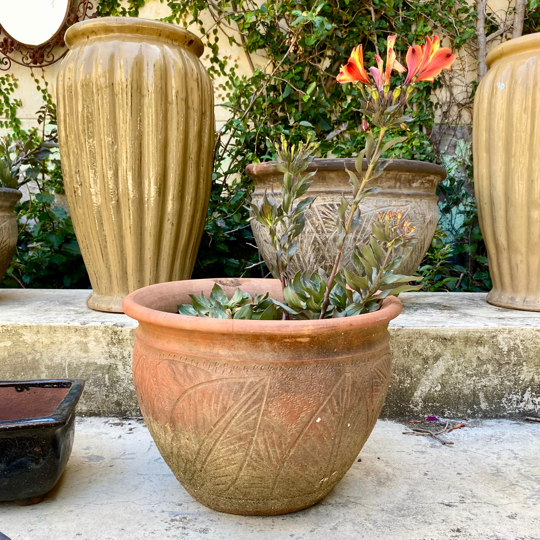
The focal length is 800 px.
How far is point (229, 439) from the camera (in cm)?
101.0
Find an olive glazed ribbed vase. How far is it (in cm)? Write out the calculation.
Location: (135, 151)
Opposite edges: (120, 311), (133, 19)
Apparent size = sqrt((133 - 120)**2 + (311 - 19)**2) = 292 px
Physical size ~ 55.0 cm
Distance from the camera = focal length * physical size / apparent size = 800 * 55.0 / 292 = 150.7 cm
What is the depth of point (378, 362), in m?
1.057
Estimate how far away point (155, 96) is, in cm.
147.3
